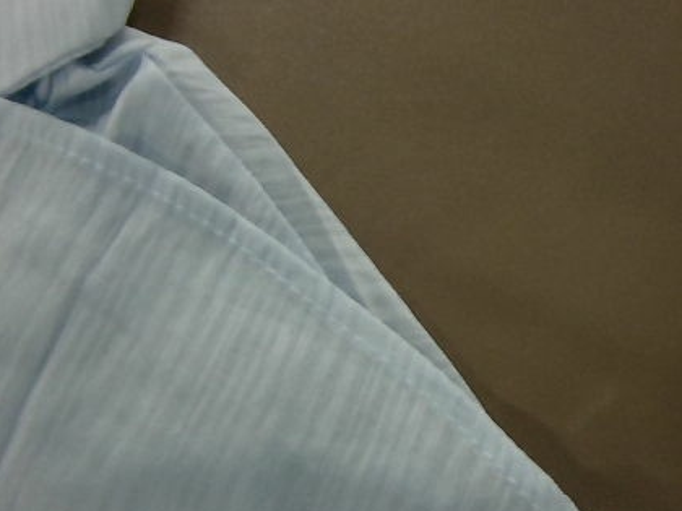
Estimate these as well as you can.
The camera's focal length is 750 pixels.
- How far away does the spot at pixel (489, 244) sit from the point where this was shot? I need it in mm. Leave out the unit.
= 169
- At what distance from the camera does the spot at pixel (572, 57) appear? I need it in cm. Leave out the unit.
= 16.6
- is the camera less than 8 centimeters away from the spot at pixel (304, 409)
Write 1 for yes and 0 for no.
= 0
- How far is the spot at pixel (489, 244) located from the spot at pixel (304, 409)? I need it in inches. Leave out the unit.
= 2.2
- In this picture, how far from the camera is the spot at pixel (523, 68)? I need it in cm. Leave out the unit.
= 16.9
